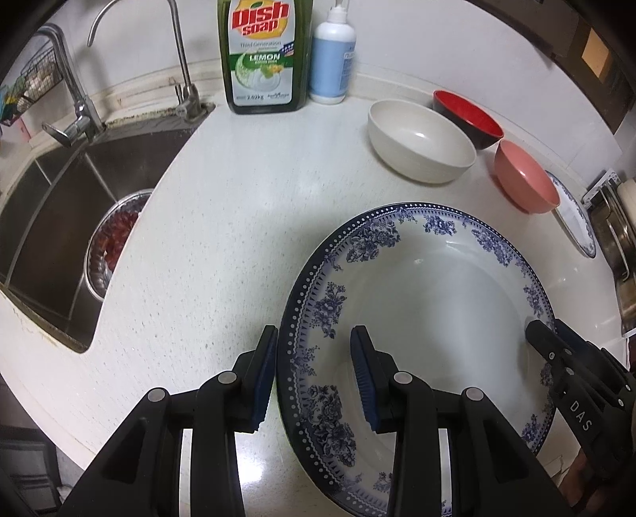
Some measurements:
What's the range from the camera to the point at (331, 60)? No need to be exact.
23 centimeters or so.
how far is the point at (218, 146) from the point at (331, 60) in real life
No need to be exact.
About 19 centimeters apart.
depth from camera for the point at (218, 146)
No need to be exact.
Estimated at 24 centimeters.
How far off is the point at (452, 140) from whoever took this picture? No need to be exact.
Estimated at 23 centimeters.
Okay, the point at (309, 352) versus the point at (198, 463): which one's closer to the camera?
The closer one is the point at (198, 463).
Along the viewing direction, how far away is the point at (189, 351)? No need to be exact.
Approximately 15 centimeters.
